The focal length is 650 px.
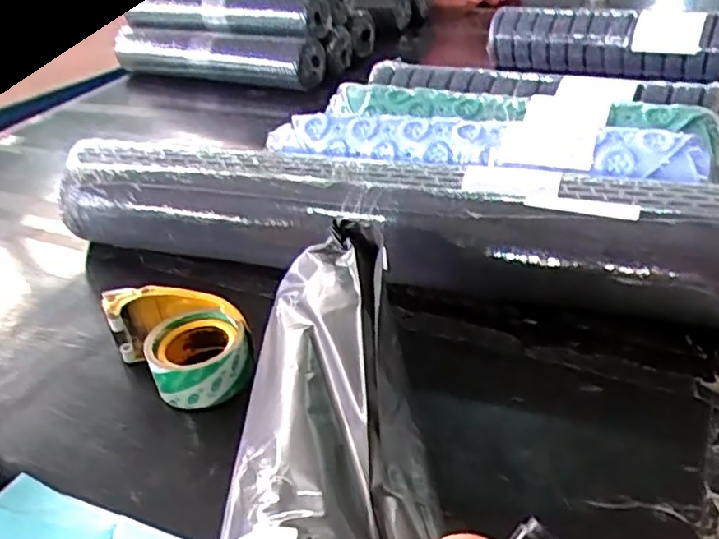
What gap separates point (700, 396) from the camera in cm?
52.7

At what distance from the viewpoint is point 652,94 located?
853 millimetres

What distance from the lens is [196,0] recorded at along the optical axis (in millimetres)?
1404

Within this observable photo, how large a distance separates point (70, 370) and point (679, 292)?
571 millimetres

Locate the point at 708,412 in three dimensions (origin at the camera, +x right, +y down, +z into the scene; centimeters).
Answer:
(27.6, 11.3, 51.6)

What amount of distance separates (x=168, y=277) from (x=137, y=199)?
0.318 ft

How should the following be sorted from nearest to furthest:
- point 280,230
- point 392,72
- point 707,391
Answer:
1. point 707,391
2. point 280,230
3. point 392,72

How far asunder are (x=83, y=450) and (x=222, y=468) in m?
0.121

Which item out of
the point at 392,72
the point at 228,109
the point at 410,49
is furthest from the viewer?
the point at 410,49

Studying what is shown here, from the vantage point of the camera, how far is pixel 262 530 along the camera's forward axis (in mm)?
359

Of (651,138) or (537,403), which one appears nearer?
(537,403)

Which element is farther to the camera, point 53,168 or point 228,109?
point 228,109

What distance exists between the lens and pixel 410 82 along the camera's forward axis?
1029 millimetres

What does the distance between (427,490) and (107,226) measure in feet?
1.831

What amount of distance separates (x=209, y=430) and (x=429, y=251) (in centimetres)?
26.5

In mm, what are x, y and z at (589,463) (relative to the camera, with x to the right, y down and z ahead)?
(174, 148, 496)

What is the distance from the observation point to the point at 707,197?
2.060 feet

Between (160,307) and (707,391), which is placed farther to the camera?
(160,307)

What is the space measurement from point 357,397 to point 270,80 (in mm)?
984

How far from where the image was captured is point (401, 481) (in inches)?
15.00

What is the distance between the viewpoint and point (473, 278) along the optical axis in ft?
2.109

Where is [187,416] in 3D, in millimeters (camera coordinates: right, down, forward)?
(-149, 129, 569)

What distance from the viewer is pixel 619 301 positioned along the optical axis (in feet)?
2.000
